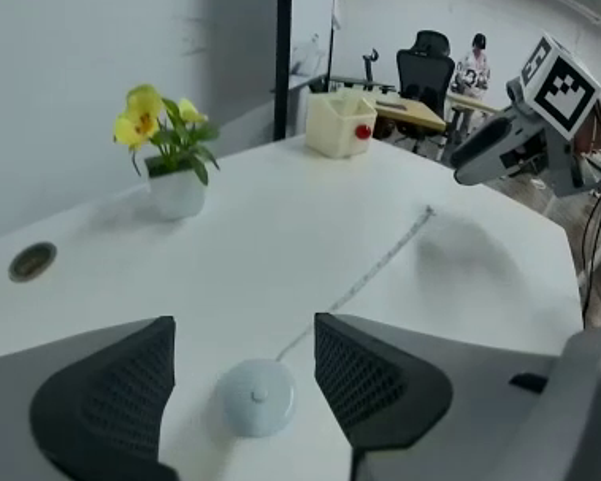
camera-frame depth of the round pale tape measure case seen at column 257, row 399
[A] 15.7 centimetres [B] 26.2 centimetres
[A] 15.7 centimetres
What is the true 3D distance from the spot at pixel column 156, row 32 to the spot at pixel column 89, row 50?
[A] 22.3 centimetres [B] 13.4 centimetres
[A] 22.3 centimetres
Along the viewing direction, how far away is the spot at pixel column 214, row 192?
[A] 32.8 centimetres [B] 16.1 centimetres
[A] 32.8 centimetres
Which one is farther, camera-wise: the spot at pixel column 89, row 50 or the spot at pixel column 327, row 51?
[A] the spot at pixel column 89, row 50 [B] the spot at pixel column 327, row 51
[B] the spot at pixel column 327, row 51
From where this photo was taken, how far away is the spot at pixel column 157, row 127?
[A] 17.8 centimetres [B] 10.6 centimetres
[A] 17.8 centimetres
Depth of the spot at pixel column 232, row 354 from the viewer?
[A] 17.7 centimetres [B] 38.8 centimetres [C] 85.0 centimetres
[A] 17.7 centimetres
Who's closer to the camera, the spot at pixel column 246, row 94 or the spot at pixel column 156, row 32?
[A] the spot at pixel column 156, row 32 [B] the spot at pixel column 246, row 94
[A] the spot at pixel column 156, row 32
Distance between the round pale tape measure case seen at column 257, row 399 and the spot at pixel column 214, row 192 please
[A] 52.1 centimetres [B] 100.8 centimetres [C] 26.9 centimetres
[C] 26.9 centimetres
